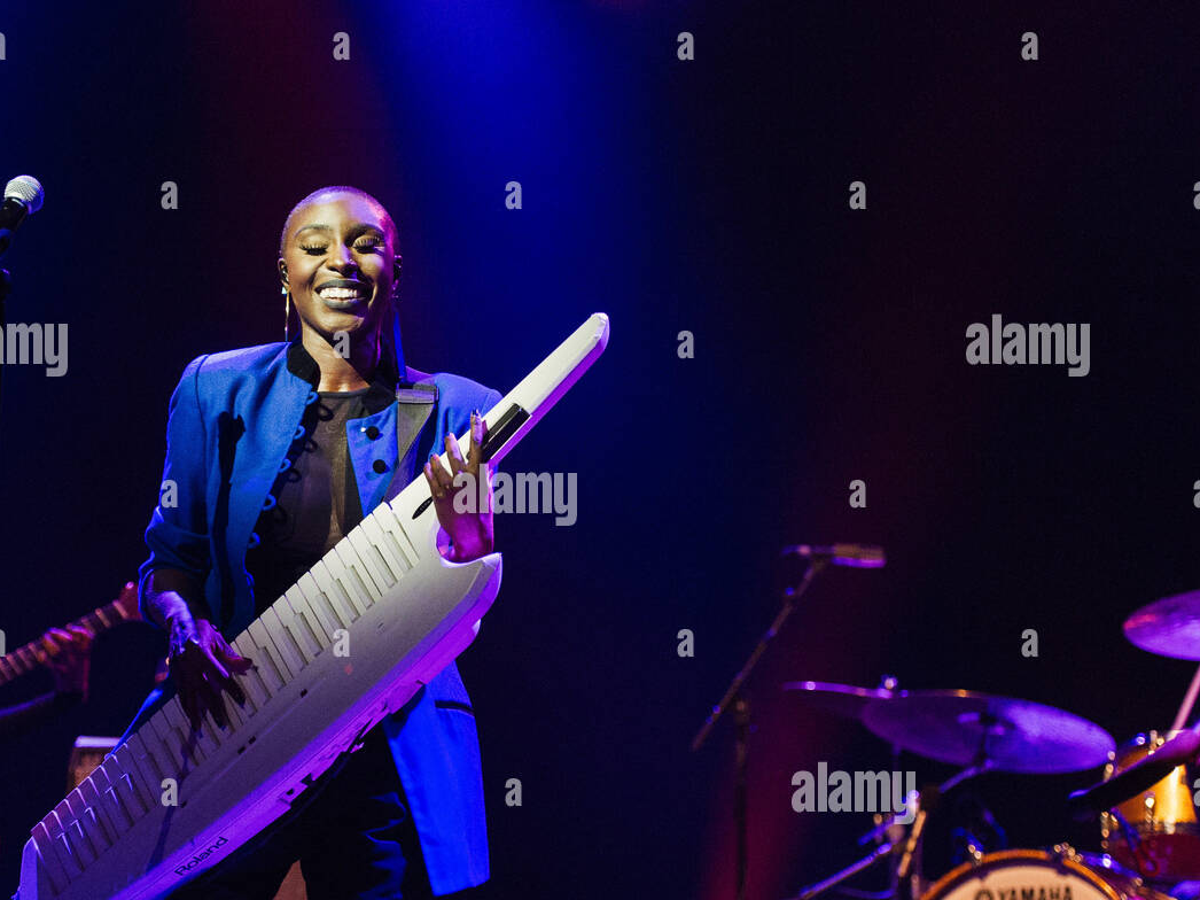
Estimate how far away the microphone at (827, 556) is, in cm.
482.0
